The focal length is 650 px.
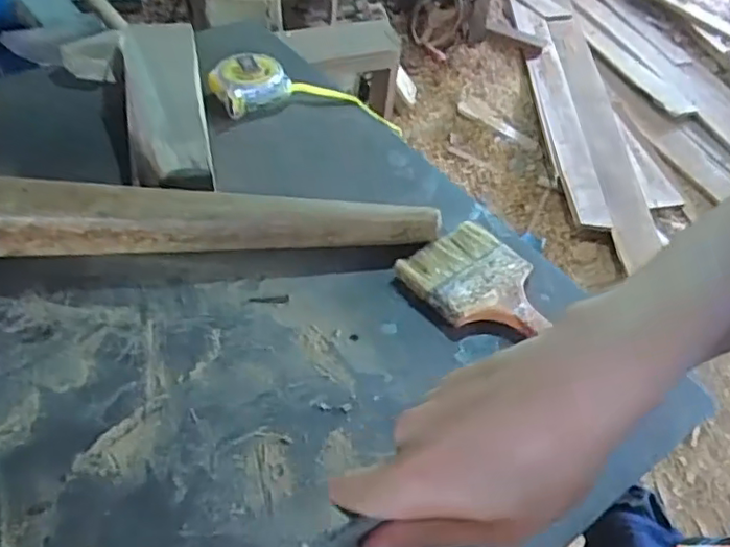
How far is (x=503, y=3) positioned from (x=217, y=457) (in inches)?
99.03

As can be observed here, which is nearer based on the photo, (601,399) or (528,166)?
(601,399)

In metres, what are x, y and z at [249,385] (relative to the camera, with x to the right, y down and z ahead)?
(-0.076, 0.074, 0.431)

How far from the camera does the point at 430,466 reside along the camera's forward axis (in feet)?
0.87

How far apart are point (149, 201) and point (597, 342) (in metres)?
0.35

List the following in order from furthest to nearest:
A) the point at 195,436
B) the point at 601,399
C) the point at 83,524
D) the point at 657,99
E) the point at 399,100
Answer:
the point at 657,99 → the point at 399,100 → the point at 195,436 → the point at 83,524 → the point at 601,399

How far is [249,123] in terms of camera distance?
62.6 cm

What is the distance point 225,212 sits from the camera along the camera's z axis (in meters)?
0.50

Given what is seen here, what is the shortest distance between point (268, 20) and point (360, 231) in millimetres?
918

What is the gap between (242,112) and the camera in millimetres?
636

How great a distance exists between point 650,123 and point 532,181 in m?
0.48

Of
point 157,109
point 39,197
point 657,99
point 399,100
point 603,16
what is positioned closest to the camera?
point 39,197

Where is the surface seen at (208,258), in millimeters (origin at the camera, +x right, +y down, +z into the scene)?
(-120, -12, 506)

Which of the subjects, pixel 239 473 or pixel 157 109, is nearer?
pixel 239 473

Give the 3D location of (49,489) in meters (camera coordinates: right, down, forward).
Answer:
(-0.177, 0.121, 0.377)

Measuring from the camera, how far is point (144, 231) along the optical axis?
48.7cm

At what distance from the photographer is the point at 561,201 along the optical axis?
5.922ft

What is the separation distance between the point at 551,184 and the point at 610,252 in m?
0.30

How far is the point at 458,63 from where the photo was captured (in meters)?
2.14

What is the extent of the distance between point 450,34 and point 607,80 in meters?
0.55

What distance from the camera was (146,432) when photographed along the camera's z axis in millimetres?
404

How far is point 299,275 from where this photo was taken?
1.649 feet

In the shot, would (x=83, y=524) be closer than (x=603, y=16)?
Yes
